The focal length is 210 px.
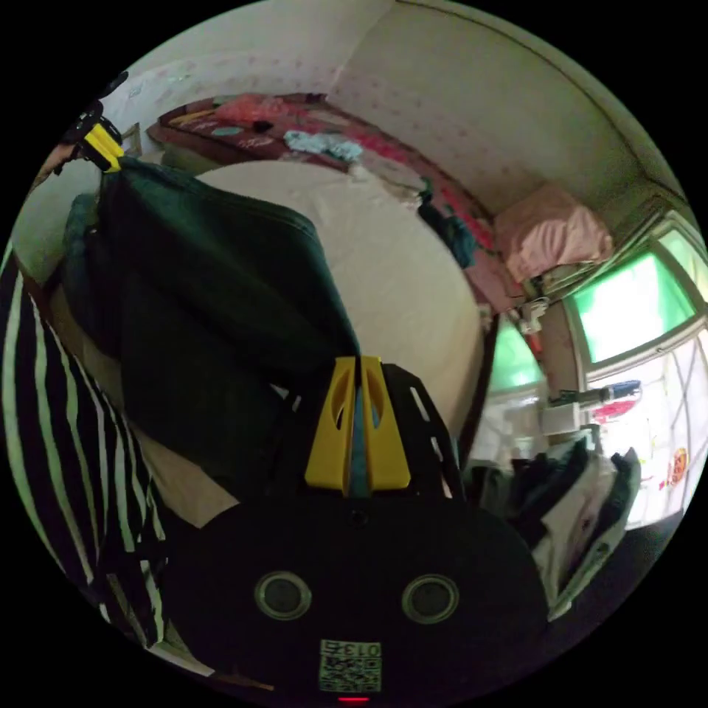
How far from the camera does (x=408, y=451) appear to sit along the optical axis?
67mm

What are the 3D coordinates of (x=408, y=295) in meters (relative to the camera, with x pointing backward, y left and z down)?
(-0.515, -0.138, -0.166)

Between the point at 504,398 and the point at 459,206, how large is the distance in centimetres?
147.4

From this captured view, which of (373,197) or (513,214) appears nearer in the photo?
(373,197)

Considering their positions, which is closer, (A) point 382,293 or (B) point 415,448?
(B) point 415,448

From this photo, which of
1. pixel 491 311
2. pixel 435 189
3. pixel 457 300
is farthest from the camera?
pixel 435 189

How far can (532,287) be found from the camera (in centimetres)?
122.7

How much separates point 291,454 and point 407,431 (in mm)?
43

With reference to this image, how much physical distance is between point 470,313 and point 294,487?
730 mm

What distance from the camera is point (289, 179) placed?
0.472 metres

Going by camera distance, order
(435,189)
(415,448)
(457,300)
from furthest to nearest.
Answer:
(435,189), (457,300), (415,448)

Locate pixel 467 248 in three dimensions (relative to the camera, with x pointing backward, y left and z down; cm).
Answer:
(-73.2, -47.6, -46.9)

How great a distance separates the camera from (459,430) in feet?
1.491

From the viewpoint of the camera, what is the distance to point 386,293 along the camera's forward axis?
1.584 feet

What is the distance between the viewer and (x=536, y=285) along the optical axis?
1.205m

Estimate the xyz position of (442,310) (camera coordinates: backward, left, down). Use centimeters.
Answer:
(-56.2, -25.2, -14.0)

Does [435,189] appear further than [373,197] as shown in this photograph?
Yes

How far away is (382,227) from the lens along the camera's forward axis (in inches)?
22.10

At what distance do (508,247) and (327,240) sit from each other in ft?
4.838

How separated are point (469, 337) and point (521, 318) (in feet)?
2.208

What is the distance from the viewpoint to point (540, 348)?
0.980 m

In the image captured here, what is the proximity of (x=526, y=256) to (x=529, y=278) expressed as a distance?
7.26 inches

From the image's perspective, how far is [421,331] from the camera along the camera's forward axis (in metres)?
0.494
